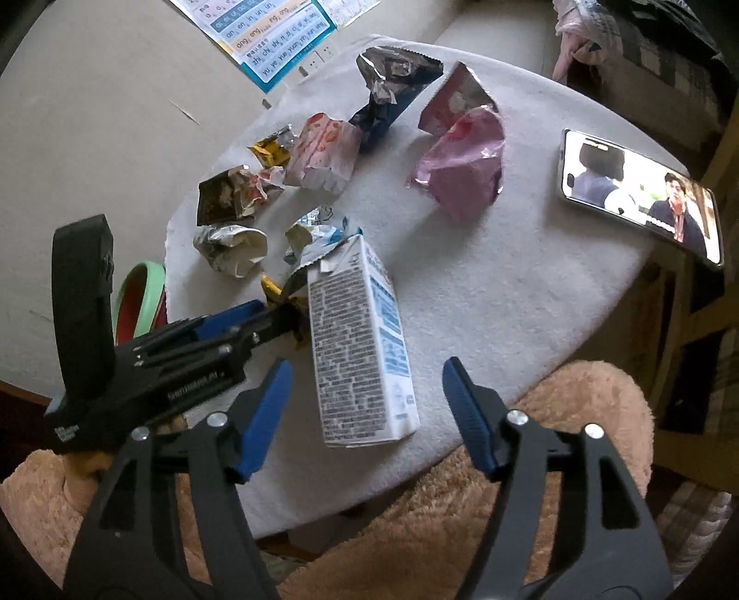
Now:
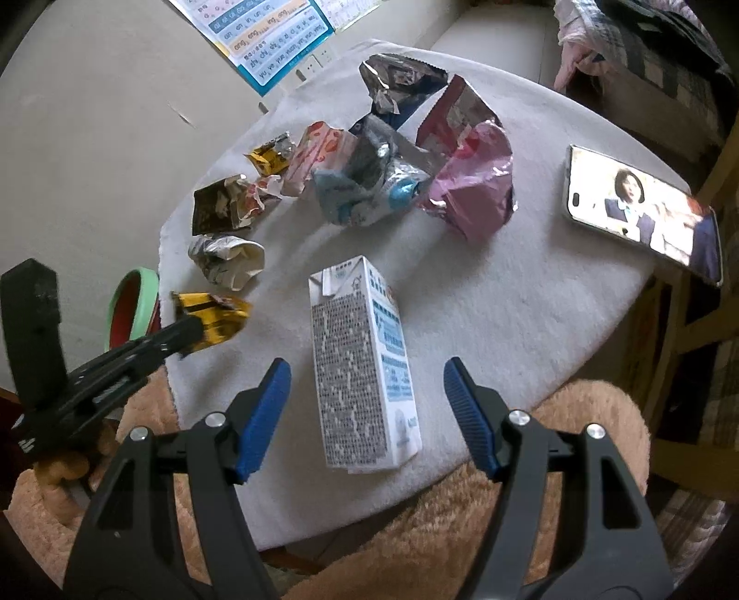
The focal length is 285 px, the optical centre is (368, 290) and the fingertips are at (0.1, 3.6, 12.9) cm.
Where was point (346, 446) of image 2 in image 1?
[344, 420]
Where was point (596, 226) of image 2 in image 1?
[591, 205]
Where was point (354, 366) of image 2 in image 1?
[352, 339]
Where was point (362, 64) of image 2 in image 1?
[359, 57]
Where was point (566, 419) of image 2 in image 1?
[565, 398]
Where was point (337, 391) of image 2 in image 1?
[335, 364]
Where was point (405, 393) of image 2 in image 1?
[402, 369]
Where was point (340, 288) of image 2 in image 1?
[338, 265]
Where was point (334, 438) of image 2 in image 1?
[332, 412]
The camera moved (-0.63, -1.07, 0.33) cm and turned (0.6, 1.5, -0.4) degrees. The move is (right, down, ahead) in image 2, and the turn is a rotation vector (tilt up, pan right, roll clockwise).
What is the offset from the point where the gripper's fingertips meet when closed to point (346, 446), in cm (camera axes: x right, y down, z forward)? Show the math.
In image 1: (344, 420)
Lens distortion: too large to triangulate
Depth ~ 12.2 cm
Right of the camera ~ -1.1 cm
Down from the camera ~ 7.5 cm
From the fingertips = (right, down, depth) - fingertips = (-1.1, 7.5, 12.2) - (0.1, 3.6, 12.9) = (-1.2, 3.9, -0.7) cm
Between the fingers? no
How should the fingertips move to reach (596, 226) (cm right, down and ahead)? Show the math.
In image 1: (591, 205)
Lens distortion: noticeable, but triangulation still works here
With the camera's turn undone = (591, 205) rotated by (-0.6, -1.5, 0.4) degrees = (579, 211)
Parallax in x = 579 - 596 = -17 px
Pixels from centre = 579 - 368 = 211 px
Depth = (focal length * move right - pixels from centre * move ahead) / parallax = (285 * (-0.63) - 211 * 0.33) / (-17) = (-179.55 - 69.63) / (-17) = -249.18 / (-17) = 14.7 cm
Right of the camera ~ 15.9 cm
Down from the camera ~ -4.5 cm
From the fingertips = (right, down, depth) - fingertips = (15.9, -4.5, 14.7) - (0.1, 3.6, 12.9) = (15.8, -8.1, 1.8) cm
Between the fingers? no
